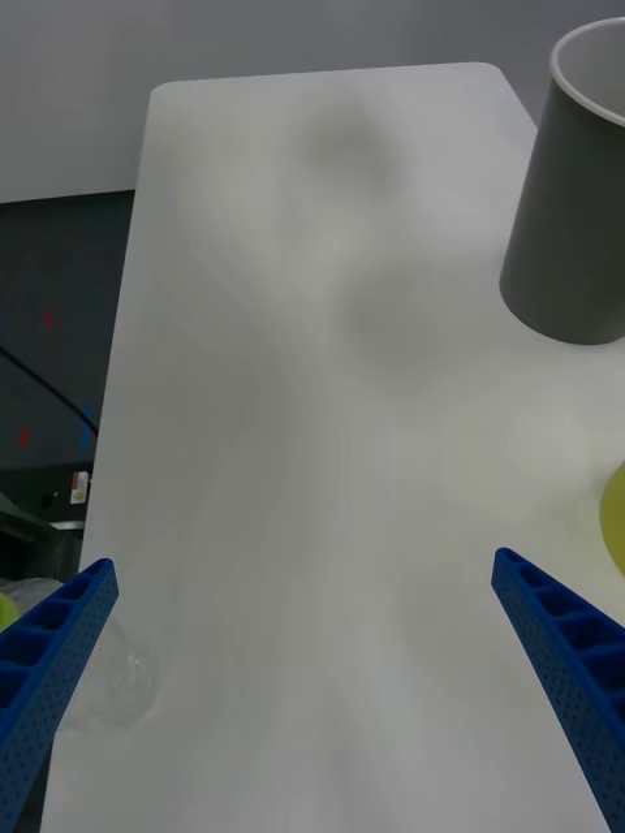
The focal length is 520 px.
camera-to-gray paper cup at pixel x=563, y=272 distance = 48.0 centimetres.
